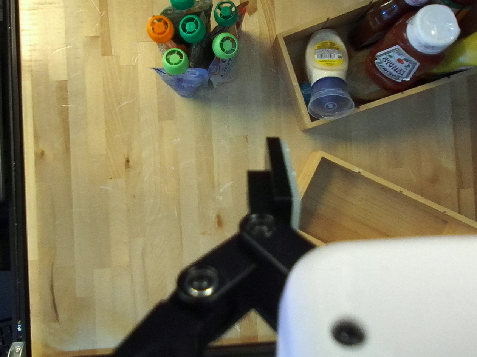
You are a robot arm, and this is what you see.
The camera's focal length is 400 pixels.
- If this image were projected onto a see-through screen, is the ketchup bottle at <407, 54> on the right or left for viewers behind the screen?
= left
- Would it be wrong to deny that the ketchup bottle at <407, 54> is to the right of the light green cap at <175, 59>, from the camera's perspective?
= yes
